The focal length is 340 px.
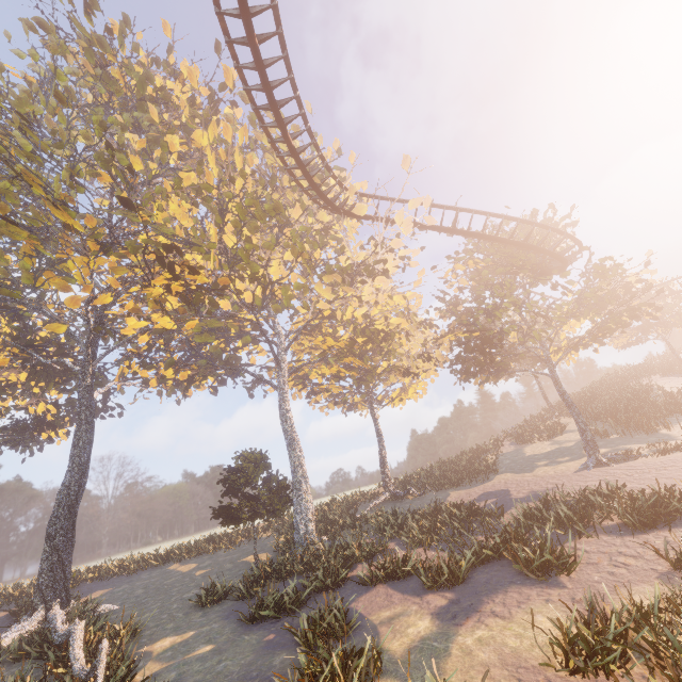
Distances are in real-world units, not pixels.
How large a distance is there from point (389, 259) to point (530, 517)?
58.9 feet

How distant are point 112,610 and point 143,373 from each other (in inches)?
527

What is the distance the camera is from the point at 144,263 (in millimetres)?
21078

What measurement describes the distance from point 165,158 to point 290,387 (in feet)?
84.5

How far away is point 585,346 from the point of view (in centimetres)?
2841

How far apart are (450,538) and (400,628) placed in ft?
21.3

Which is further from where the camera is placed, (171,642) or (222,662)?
(171,642)

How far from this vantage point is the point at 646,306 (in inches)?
947

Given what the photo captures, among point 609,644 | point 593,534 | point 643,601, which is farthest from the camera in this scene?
point 593,534

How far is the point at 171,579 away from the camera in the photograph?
21.2 m

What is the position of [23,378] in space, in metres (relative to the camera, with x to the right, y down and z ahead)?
(-26.45, 3.16, 28.45)

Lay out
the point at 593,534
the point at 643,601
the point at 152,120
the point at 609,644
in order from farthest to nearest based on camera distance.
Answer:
the point at 152,120 → the point at 593,534 → the point at 643,601 → the point at 609,644

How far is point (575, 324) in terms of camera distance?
29.4 metres

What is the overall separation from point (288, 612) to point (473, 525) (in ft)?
33.0

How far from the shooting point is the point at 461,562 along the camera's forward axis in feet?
41.0

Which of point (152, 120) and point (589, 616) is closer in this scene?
point (589, 616)

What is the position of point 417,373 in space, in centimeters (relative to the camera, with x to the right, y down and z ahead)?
(719, 307, 3219)

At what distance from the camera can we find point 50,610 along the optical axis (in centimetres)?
1705

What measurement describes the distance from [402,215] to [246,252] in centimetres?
1045

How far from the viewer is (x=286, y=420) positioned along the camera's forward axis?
78.6 feet

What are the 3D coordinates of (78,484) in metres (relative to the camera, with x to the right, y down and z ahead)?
(-15.12, 8.25, 19.62)

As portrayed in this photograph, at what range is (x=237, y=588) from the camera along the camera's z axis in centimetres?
1625

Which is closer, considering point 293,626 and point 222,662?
point 222,662
